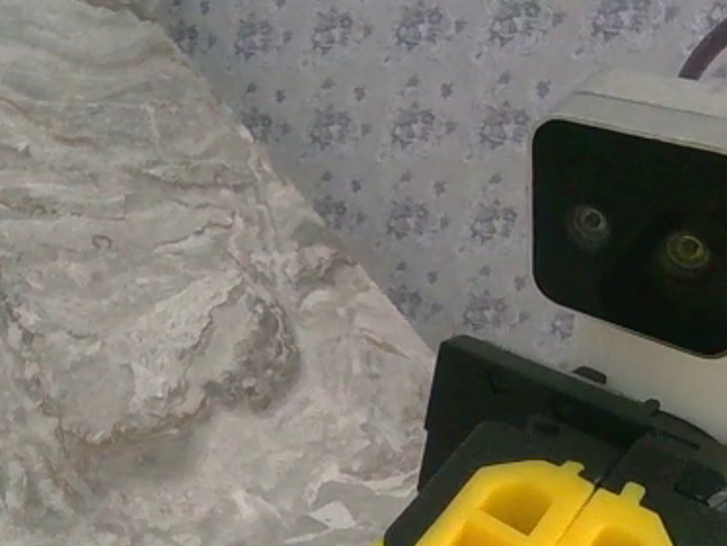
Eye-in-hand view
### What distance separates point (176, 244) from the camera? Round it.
22 inches

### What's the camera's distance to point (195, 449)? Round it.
18 inches

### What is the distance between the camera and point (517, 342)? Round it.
27 inches

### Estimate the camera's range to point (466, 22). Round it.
26 inches

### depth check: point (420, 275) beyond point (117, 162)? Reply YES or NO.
YES

